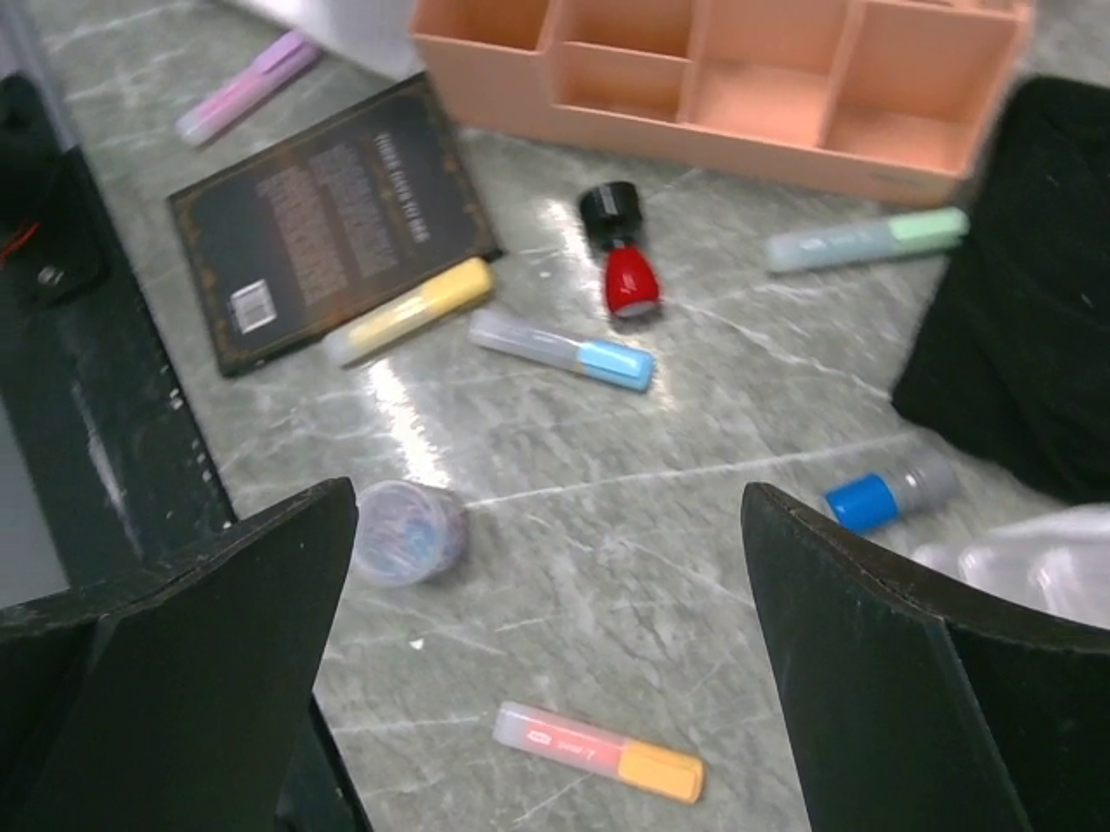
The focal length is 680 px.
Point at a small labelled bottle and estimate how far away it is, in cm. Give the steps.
Pixel: (914, 486)
Opposite edges: (883, 471), (903, 515)
Size in pixels = sqrt((903 - 883)**2 + (515 - 471)**2) = 48 px
Actual size ~ 2.6 cm
Depth = focal length * actual size / size in pixels = 680 * 2.6 / 48 = 36.8 cm
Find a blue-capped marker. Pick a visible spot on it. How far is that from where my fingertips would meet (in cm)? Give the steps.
Where the fingertips would meet: pixel (543, 497), depth ~ 14.9 cm
Blue-capped marker: pixel (611, 363), depth ~ 41.2 cm
Ahead = object depth - fingertip depth = 41.2 - 14.9 = 26.3 cm
Right of the fingertips ~ 3.1 cm
Down from the fingertips ~ -4.8 cm
Distance = sqrt(ahead**2 + right**2 + down**2) = sqrt(26.3**2 + 3.1**2 + (-4.8)**2) = 26.9 cm
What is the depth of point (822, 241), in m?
0.411
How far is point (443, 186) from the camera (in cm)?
45.7
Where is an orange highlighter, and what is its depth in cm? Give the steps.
Pixel: (656, 770)
Opposite edges: (498, 719), (702, 783)
Size in pixels = sqrt((702 - 498)**2 + (783 - 719)**2) = 214 px
Actual size ~ 11.7 cm
Depth = focal length * actual size / size in pixels = 680 * 11.7 / 214 = 37.2 cm
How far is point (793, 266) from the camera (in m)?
0.416
